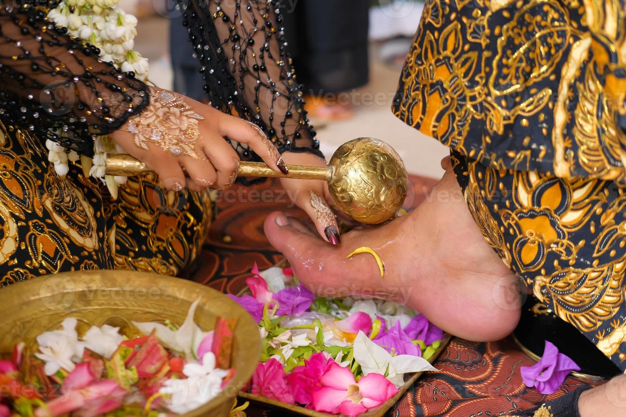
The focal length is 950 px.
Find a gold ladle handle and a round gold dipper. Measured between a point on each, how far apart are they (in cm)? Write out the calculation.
Gold ladle handle: pixel (243, 170), depth ≈ 86.1 cm
Round gold dipper: pixel (346, 178), depth ≈ 93.9 cm
Gap in the image plane ≈ 9.6 cm
Depth gap = 93.9 − 86.1 = 7.8 cm
Straight-line distance = √(gap in the image plane² + depth gap²) = √(9.6² + 7.8²) = 12.4 cm
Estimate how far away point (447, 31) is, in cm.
82.3
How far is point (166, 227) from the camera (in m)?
1.062
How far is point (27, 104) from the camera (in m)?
0.825
